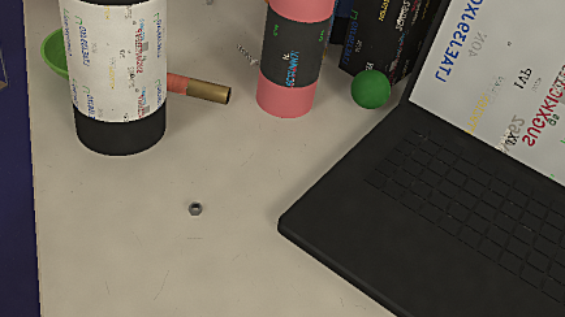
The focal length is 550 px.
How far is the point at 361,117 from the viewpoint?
22.67 inches

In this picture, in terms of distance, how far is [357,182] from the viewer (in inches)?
19.41

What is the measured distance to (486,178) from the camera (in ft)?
1.691

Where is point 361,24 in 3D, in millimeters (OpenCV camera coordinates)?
(85, -145, 578)

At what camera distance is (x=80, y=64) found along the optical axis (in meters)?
0.433

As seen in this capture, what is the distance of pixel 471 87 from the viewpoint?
1.732ft

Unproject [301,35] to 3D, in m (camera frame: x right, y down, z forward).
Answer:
(0.017, -0.111, 0.488)

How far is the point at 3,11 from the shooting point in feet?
6.310

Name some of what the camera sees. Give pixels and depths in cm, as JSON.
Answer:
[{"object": "bottle", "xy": [301, 5], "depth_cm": 46.6}]

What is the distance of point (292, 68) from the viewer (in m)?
0.514

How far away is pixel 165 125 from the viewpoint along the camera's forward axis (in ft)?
1.738
